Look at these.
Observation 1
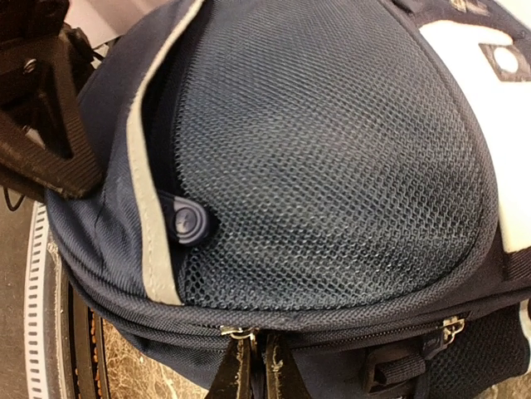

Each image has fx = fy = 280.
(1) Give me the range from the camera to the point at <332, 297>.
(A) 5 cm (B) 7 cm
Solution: (B)
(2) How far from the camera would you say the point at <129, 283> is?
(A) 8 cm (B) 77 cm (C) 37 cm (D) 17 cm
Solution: (A)
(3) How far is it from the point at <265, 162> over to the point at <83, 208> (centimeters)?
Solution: 7 cm
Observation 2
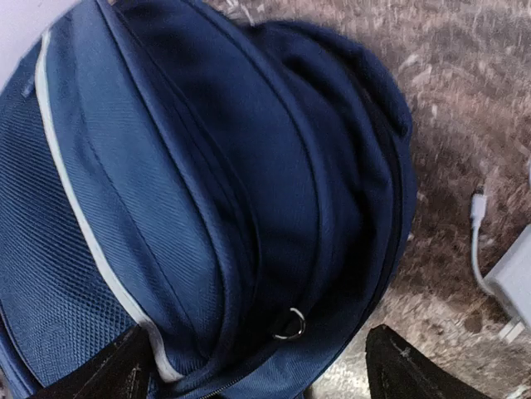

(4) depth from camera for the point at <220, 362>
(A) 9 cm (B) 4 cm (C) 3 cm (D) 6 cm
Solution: (A)
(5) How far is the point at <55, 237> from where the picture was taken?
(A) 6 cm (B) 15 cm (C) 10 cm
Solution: (C)
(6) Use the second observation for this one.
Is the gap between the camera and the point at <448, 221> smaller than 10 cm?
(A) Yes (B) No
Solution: (B)
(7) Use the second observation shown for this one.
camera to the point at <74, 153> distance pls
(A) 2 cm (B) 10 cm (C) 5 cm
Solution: (B)
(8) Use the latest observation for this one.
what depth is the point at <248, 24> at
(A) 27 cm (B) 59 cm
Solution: (A)
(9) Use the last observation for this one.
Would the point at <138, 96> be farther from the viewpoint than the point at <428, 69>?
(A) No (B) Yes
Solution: (A)
